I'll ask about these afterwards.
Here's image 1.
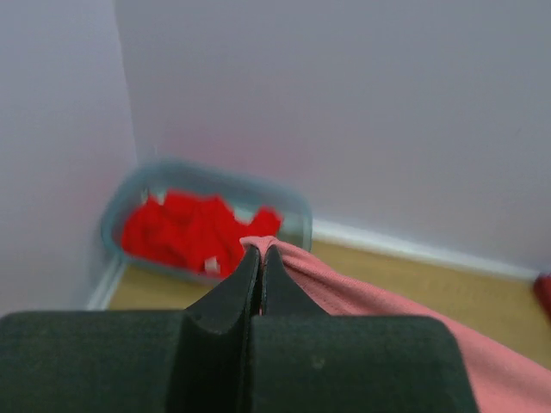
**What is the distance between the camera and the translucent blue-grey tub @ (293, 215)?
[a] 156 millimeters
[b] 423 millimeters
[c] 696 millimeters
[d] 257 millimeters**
c

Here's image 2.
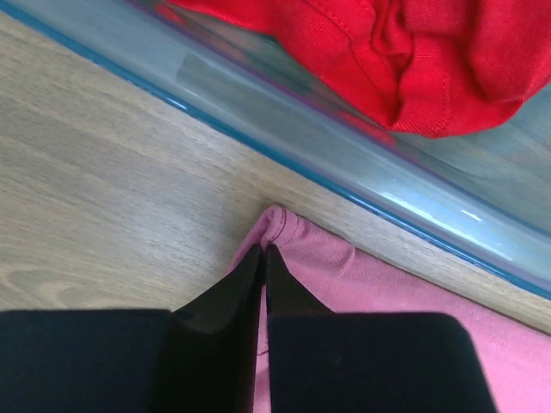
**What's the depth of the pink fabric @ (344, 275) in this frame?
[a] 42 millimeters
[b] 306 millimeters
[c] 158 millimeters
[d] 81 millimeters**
c

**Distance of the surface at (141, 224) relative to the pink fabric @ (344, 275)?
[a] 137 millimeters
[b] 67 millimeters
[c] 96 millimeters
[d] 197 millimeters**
c

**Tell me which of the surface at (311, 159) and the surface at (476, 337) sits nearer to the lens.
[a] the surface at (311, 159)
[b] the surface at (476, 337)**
a

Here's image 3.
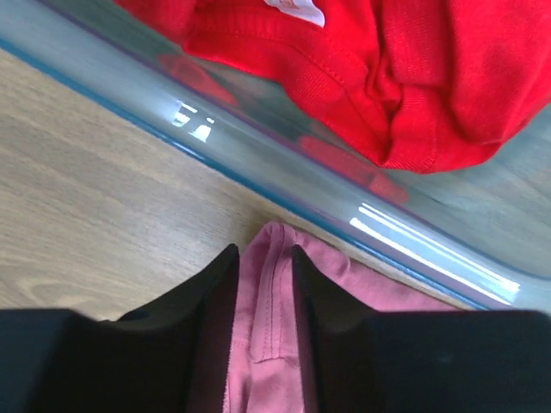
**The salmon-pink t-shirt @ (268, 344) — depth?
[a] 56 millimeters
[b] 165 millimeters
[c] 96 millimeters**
b

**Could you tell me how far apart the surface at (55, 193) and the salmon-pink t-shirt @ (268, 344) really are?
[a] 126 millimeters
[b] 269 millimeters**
a

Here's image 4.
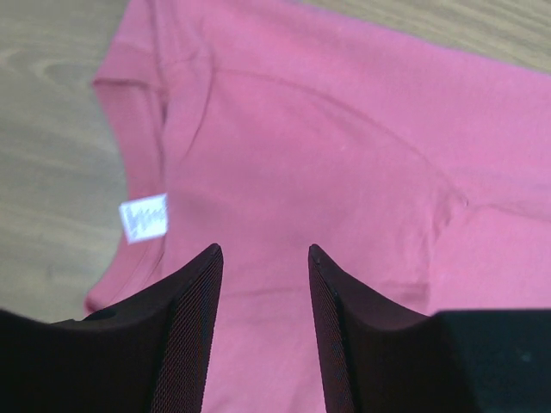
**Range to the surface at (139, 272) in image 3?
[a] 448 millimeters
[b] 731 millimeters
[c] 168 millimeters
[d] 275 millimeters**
c

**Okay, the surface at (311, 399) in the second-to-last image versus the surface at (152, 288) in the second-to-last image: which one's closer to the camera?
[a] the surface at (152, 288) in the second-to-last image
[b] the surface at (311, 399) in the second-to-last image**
b

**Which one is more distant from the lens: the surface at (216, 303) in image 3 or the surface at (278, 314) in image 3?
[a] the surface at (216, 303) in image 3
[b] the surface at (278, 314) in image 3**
b

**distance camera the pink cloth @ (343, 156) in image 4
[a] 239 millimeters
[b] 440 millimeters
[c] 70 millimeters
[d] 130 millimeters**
a

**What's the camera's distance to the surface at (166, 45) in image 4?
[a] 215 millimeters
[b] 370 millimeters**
a

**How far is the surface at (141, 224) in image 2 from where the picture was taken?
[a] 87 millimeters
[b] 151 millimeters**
b

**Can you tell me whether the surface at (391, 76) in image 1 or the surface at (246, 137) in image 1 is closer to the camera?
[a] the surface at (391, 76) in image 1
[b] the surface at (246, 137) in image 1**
a

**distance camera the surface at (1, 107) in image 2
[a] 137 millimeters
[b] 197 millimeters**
a

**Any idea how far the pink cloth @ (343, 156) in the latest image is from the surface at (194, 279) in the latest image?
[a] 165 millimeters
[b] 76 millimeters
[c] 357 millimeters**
a

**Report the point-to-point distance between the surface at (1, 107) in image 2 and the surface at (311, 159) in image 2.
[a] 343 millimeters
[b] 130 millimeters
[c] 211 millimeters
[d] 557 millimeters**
b

